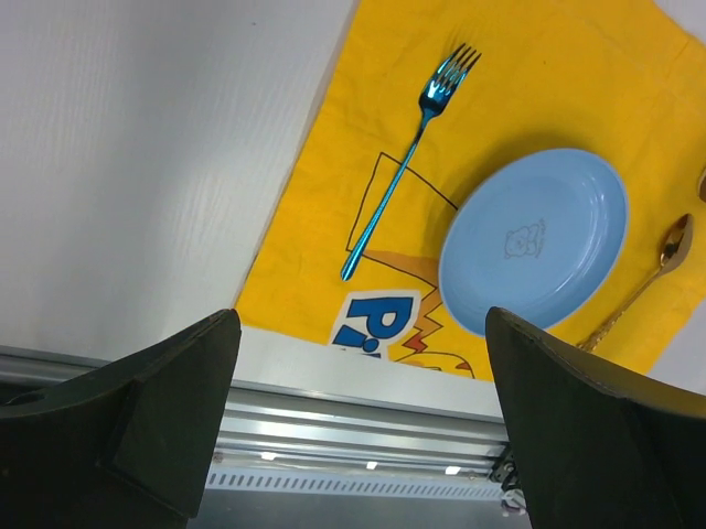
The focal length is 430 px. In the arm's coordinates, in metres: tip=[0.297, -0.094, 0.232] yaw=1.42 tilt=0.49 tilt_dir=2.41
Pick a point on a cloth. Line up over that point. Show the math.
Cloth: pixel (601, 77)
Going straight down, the gripper lands at: (284, 170)
Offset right in the picture: about 0.273 m
Offset up in the picture: about 0.063 m
Picture right, in the arm's axes = (cos(yaw), sin(yaw)) = (cos(1.42), sin(1.42)) = (0.150, 0.989)
Picture up, in the arm's axes = (-sin(yaw), cos(yaw)) = (-0.989, 0.150)
Move = offset right * picture right + offset up * picture up = 0.273 * (0.150, 0.989) + 0.063 * (-0.989, 0.150) = (-0.021, 0.279) m
Target = tip + move = (0.297, -0.094) + (-0.021, 0.279) = (0.276, 0.185) m
Length of the move = sqrt((-0.021)^2 + 0.279^2) = 0.280 m
Already lined up (within 0.02 m)? 0.280 >= 0.02, so no
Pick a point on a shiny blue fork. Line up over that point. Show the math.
Shiny blue fork: pixel (455, 68)
Going straight down, the gripper lands at: (284, 170)
Offset right in the picture: about 0.135 m
Offset up in the picture: about 0.071 m
Picture right, in the arm's axes = (cos(yaw), sin(yaw)) = (cos(1.42), sin(1.42)) = (0.150, 0.989)
Picture up, in the arm's axes = (-sin(yaw), cos(yaw)) = (-0.989, 0.150)
Move = offset right * picture right + offset up * picture up = 0.135 * (0.150, 0.989) + 0.071 * (-0.989, 0.150) = (-0.050, 0.144) m
Target = tip + move = (0.297, -0.094) + (-0.050, 0.144) = (0.247, 0.050) m
Length of the move = sqrt((-0.050)^2 + 0.144^2) = 0.152 m
Already lined up (within 0.02 m)? 0.152 >= 0.02, so no
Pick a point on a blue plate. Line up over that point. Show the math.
Blue plate: pixel (533, 245)
Going straight down, the gripper lands at: (284, 170)
Offset right in the picture: about 0.237 m
Offset up in the picture: about -0.090 m
Picture right, in the arm's axes = (cos(yaw), sin(yaw)) = (cos(1.42), sin(1.42)) = (0.150, 0.989)
Picture up, in the arm's axes = (-sin(yaw), cos(yaw)) = (-0.989, 0.150)
Move = offset right * picture right + offset up * picture up = 0.237 * (0.150, 0.989) + (-0.090) * (-0.989, 0.150) = (0.125, 0.221) m
Target = tip + move = (0.297, -0.094) + (0.125, 0.221) = (0.422, 0.127) m
Length of the move = sqrt(0.125^2 + 0.221^2) = 0.254 m
Already lined up (within 0.02 m)? 0.254 >= 0.02, so no
